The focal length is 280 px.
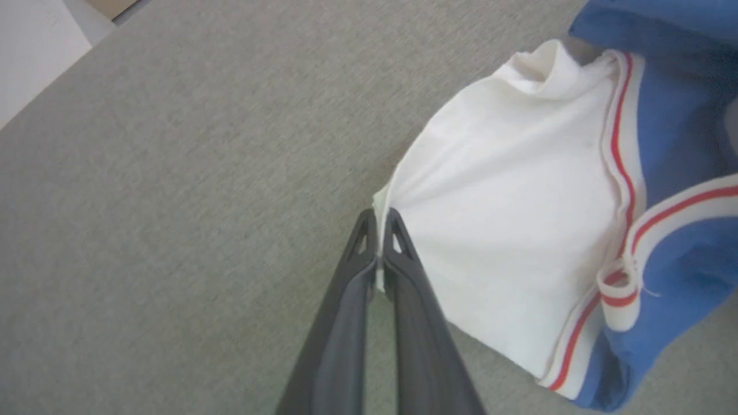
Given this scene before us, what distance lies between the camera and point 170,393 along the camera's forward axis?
129mm

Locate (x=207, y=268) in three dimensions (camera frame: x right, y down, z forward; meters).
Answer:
(-0.075, 0.034, 0.133)

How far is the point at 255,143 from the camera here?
138 millimetres

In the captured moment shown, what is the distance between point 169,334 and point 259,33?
0.156m

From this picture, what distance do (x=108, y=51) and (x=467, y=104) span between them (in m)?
0.195

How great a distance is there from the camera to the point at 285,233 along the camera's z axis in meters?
0.134

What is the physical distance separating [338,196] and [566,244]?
0.114 metres

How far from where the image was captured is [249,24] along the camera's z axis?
0.147 meters

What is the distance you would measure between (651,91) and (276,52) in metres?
0.194

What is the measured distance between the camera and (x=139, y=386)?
12.9 cm

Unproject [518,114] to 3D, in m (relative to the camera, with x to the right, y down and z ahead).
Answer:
(0.075, -0.041, 0.138)

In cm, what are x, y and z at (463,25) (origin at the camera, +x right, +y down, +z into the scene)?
(5.0, -8.8, 14.3)

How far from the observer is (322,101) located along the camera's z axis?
0.140 metres

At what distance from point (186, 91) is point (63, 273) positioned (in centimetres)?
11.1

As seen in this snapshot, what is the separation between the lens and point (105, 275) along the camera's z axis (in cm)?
13.4

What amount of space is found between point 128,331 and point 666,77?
0.971 ft

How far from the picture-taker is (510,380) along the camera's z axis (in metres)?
0.138

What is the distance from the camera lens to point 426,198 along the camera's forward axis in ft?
0.437
